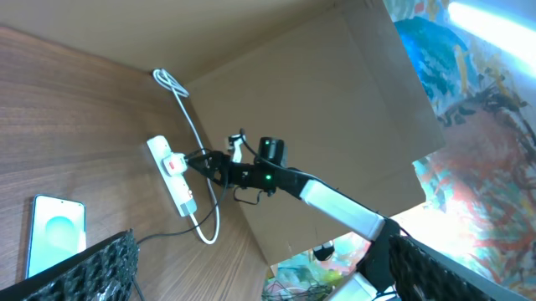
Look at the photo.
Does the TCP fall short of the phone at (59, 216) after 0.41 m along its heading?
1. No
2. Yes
1.
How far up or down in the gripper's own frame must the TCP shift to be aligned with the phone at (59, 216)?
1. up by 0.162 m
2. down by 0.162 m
2.
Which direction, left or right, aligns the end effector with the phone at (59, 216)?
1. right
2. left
2.
